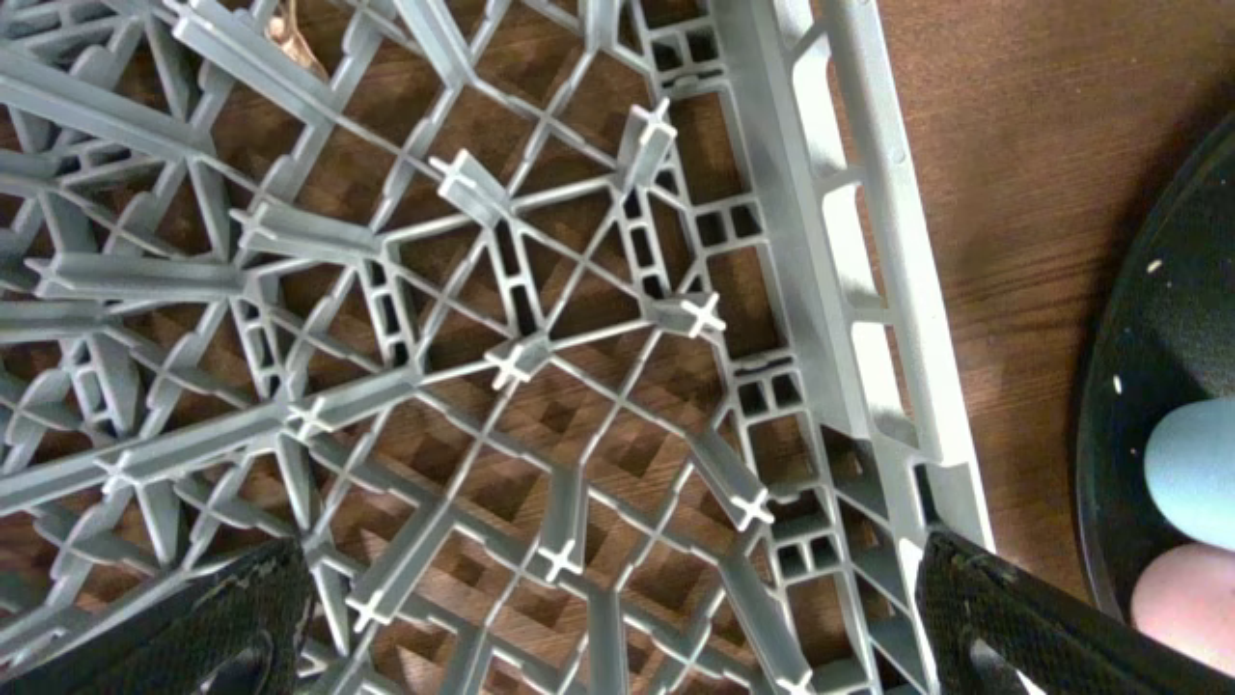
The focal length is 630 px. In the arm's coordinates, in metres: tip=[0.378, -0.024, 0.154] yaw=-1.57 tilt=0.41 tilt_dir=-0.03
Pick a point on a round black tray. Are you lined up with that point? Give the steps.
Round black tray: at (1164, 346)
Spot straight below the gripper: (610, 417)
Gap right in the picture: about 0.234 m
Gap up in the picture: about 0.031 m
Picture right, in the arm's axes = (cos(yaw), sin(yaw)) = (cos(-1.57), sin(-1.57)) = (0.001, -1.000)
Picture up, in the arm's axes = (-sin(yaw), cos(yaw)) = (1.000, 0.001)
Move = gap right * picture right + gap up * picture up = 0.234 * (0.001, -1.000) + 0.031 * (1.000, 0.001) = (0.031, -0.234) m
Target = tip + move = (0.378, -0.024) + (0.031, -0.234) = (0.409, -0.258) m
Length of the move = sqrt(0.031^2 + (-0.234)^2) = 0.236 m
Lined up (within 0.02 m)? 0.236 >= 0.02, so no
